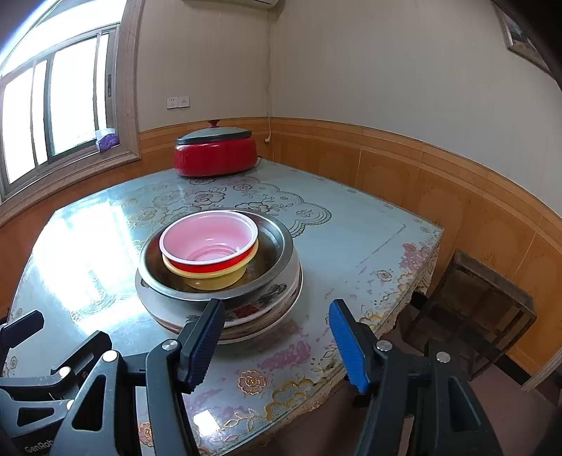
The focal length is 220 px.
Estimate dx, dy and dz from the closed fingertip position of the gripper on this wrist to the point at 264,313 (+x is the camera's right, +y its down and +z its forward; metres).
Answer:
(-0.010, 0.014, 0.025)

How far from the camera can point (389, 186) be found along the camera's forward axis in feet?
3.799

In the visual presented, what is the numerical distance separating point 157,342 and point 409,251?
370 millimetres

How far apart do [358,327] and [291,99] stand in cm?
177.6

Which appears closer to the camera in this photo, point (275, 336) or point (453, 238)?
point (275, 336)

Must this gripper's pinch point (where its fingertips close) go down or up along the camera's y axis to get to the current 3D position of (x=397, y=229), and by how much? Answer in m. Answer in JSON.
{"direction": "up", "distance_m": 0.066}

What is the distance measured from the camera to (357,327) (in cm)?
8.8

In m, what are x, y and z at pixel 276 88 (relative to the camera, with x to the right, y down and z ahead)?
(0.000, -1.302, 1.474)

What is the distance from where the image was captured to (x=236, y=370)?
0.156m

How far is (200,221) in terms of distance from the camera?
0.233 metres

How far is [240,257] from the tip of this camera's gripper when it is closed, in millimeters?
65

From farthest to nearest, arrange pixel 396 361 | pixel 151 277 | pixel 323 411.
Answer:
pixel 323 411, pixel 151 277, pixel 396 361

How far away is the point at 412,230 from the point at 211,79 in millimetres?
1865

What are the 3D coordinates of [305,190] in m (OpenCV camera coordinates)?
(0.072, -0.138, 0.540)

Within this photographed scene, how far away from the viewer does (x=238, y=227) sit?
0.744 ft

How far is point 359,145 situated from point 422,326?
114.2 cm

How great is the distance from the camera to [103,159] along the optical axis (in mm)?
1019

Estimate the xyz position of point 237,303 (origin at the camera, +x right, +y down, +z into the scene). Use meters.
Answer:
(-0.029, 0.043, 0.154)

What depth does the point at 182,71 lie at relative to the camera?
45.84 inches

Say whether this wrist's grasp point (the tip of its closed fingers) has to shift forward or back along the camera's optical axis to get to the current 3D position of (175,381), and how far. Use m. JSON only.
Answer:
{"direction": "back", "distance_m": 0.071}

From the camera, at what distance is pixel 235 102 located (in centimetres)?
161.8

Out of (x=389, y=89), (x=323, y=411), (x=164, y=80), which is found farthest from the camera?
(x=164, y=80)

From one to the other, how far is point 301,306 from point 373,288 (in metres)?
0.093

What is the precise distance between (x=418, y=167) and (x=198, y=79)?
1717 mm

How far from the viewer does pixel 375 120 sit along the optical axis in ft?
3.460

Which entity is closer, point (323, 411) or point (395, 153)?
point (323, 411)

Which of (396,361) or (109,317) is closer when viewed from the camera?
(396,361)
